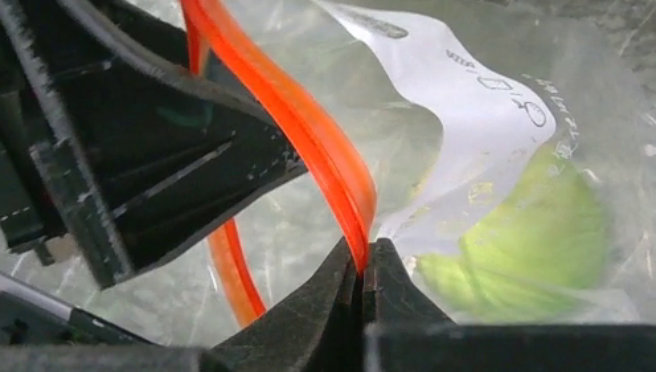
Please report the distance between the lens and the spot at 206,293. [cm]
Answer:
around 42.6 centimeters
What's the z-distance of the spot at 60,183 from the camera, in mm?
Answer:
around 159 millimeters
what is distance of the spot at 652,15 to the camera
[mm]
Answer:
around 304 millimeters
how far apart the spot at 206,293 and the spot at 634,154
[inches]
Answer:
around 11.8 inches
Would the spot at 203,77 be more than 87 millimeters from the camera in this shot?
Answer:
yes
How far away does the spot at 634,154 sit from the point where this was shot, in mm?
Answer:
around 305 millimeters
